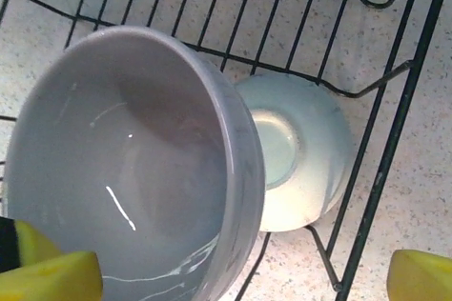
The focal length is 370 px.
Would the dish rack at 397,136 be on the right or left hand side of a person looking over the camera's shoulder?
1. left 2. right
2. right
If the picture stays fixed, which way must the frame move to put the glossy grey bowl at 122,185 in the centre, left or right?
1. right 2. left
2. left
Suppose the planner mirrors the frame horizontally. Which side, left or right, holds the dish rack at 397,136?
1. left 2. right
1. left
